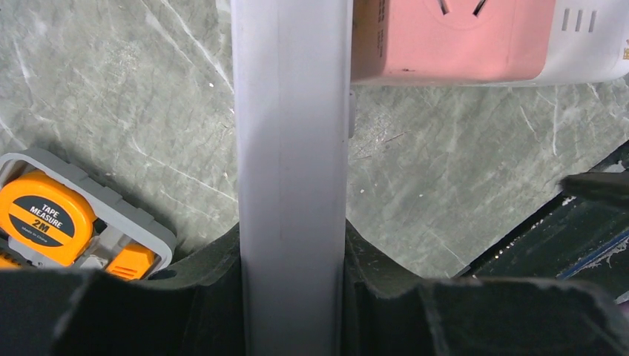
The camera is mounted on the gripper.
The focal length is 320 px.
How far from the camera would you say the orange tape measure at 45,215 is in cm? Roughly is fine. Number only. 21
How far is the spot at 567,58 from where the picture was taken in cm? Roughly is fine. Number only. 13
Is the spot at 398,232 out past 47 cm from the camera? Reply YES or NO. NO.
